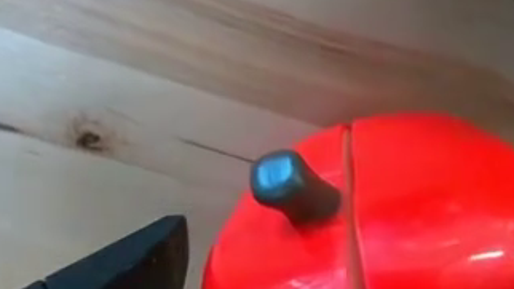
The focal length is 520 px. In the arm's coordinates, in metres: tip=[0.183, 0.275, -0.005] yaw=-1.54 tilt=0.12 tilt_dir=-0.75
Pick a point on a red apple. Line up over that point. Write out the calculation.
Red apple: pixel (388, 278)
Spot straight below the gripper: (372, 243)
Error right in the picture: about -0.004 m
Error up in the picture: about 0.012 m, after correcting for the viewing angle (in raw pixels, the point is below the landing spot)
Picture right, in the arm's axes = (cos(yaw), sin(yaw)) = (cos(-1.54), sin(-1.54)) = (0.031, -1.000)
Picture up, in the arm's axes = (-sin(yaw), cos(yaw)) = (1.000, 0.031)
Move = error right * picture right + error up * picture up = -0.004 * (0.031, -1.000) + 0.012 * (1.000, 0.031) = (0.012, 0.004) m
Target = tip + move = (0.183, 0.275) + (0.012, 0.004) = (0.195, 0.279) m
Distance to move = sqrt(0.012^2 + 0.004^2) = 0.013 m
Lined up before the move (within 0.02 m)? 0.013 < 0.02, so yes
